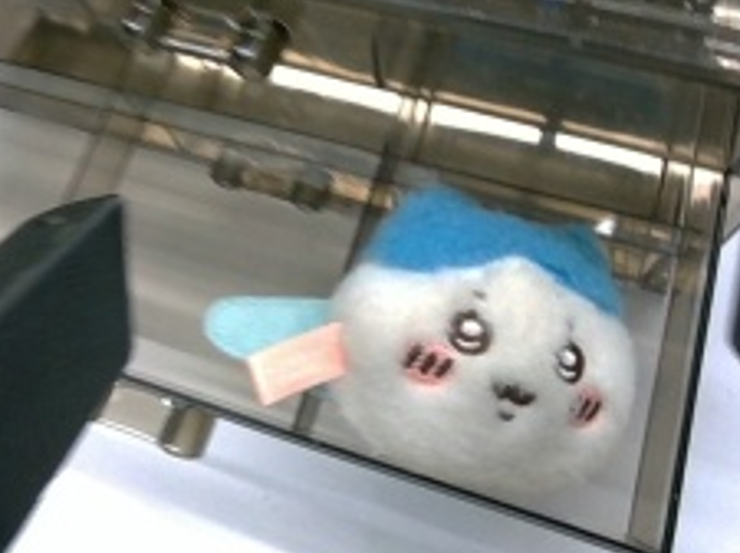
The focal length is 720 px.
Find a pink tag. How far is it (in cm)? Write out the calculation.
Position in the image: (297, 363)
Endpoints: (255, 382), (340, 346)
Size in pixels = sqrt((340 - 255)^2 + (382 - 346)^2) = 92 px
Real size: about 1.8 cm
Depth = focal length * real size / size in pixels = 720 * 1.8 / 92 = 14.1 cm
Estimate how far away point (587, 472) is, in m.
0.133
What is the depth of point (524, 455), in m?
0.129
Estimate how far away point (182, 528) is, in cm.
18.7
